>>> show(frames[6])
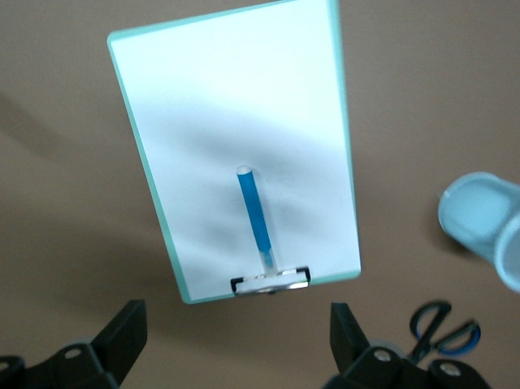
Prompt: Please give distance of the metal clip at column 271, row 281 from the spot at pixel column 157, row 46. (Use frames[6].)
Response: 28.2 cm

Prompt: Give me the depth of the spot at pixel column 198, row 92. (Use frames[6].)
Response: 31.7 cm

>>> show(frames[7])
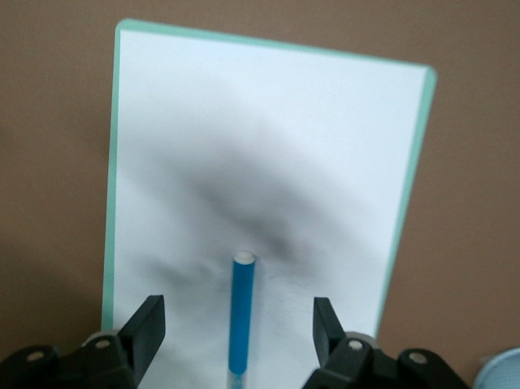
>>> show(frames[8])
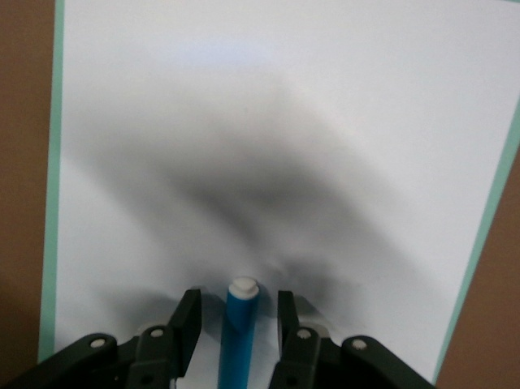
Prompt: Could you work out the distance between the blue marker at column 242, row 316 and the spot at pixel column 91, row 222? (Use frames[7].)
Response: 13.4 cm

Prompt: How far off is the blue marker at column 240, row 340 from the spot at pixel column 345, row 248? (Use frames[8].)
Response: 6.9 cm

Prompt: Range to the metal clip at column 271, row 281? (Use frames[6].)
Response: 37.7 cm

